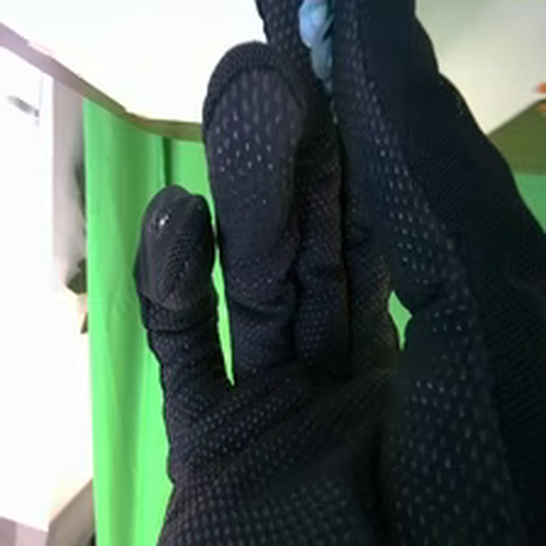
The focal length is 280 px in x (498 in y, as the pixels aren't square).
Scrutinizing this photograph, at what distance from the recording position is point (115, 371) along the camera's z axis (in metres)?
0.86

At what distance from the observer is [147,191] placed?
2.686 ft

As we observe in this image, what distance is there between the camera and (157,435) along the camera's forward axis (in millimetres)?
849

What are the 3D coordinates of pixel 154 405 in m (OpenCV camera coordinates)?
(-0.375, 0.236, 0.849)

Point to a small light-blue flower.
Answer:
(318, 28)

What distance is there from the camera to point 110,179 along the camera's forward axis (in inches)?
31.56

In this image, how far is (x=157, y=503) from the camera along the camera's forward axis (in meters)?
0.85

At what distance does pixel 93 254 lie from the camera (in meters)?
0.82

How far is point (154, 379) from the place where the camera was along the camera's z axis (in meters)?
0.85

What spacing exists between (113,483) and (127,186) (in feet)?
1.70

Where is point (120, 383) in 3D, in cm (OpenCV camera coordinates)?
(-48.7, 20.0, 86.0)

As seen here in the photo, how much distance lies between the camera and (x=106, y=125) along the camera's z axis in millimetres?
772
